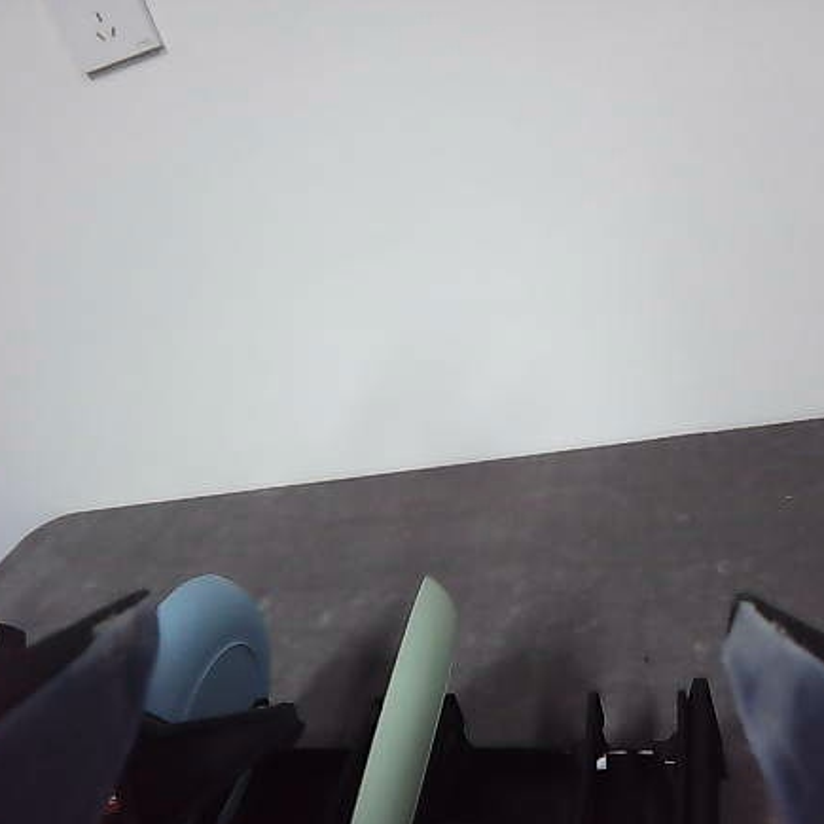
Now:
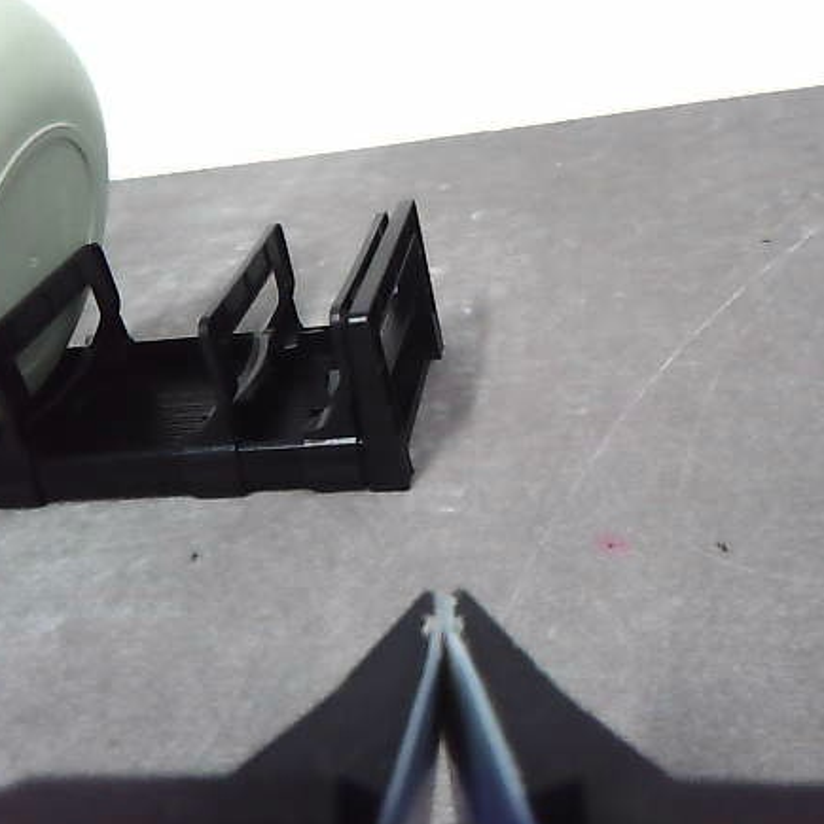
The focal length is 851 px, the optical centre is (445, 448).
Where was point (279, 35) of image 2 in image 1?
[524, 370]
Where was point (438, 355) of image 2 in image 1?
[726, 776]
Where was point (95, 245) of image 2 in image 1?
[453, 695]
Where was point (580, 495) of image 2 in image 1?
out of view
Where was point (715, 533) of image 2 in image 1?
out of view
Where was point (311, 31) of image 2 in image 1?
[552, 366]
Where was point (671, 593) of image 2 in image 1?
out of view
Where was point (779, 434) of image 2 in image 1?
out of view
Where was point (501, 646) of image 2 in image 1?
on the gripper
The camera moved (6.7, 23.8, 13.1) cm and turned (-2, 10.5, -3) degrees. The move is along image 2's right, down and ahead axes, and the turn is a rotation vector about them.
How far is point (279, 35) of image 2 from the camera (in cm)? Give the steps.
Match in image 1: (524, 370)
Lens distortion: small
With the camera's turn undone = (524, 370) rotated by (2, -10.5, 3) degrees = (372, 340)
Disparity in y = 340 - 35 = 305 px
Pixels from centre = 340 - 448 = -108 px
Depth = (focal length * move down - pixels from centre * move ahead) / disparity = (851 * 23.8 - (-108) * 13.1) / 305 = (20253.8 - (-1414.8)) / 305 = 21668.6 / 305 = 71.0 cm
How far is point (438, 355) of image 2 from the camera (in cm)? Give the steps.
Match in image 1: (726, 776)
Lens distortion: small
With the camera's turn undone = (726, 776) rotated by (2, -10.5, 3) degrees = (543, 740)
Disparity in y = 740 - 355 = 385 px
Pixels from centre = 740 - 448 = 292 px
Depth = (focal length * move down - pixels from centre * move ahead) / disparity = (851 * 23.8 - 292 * 13.1) / 385 = (20253.8 - 3825.2) / 385 = 16428.6 / 385 = 42.7 cm
